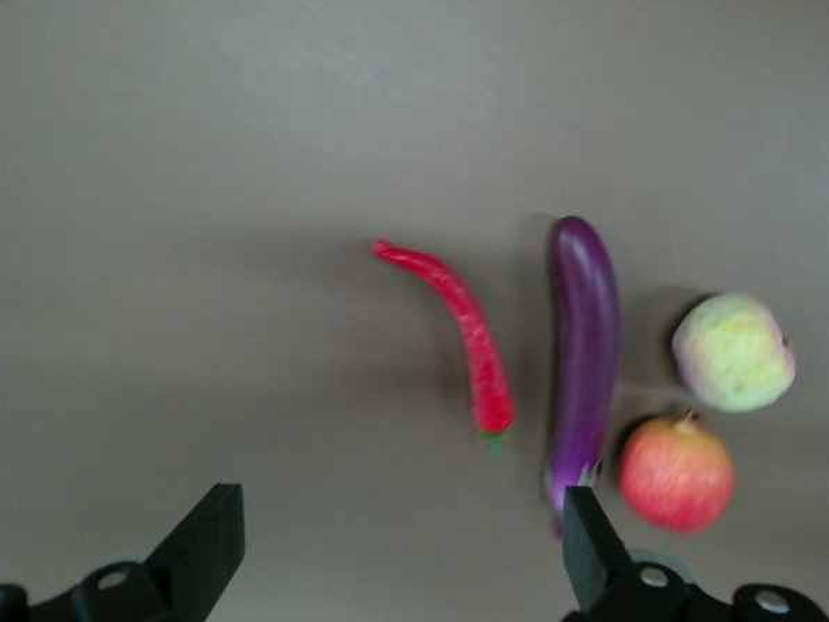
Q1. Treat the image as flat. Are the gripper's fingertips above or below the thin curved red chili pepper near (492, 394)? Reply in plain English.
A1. The gripper's fingertips appear below the thin curved red chili pepper near (492, 394) in the image.

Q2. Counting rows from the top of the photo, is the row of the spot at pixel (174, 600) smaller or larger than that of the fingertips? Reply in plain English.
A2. The row number is larger for the spot at pixel (174, 600).

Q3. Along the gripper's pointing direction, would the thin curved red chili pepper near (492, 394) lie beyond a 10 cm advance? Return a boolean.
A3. True

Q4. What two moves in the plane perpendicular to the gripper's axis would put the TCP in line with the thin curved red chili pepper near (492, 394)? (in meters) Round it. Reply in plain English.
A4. The in-plane displacement from the gripper axis to the thin curved red chili pepper near (492, 394) amounts to 0.05 m right and 0.03 m down.

